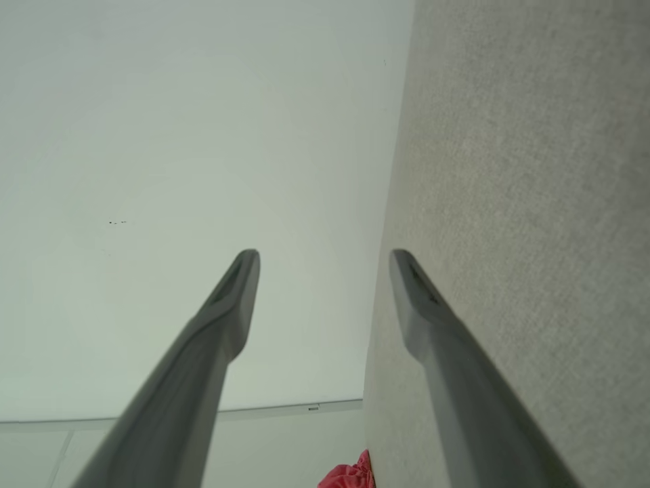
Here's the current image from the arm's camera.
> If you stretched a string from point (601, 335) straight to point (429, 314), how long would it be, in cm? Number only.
10.0
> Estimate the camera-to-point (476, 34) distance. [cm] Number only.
19.3
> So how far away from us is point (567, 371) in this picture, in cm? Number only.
14.8
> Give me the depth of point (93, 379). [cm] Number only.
93.0
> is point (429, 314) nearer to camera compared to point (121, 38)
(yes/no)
Yes
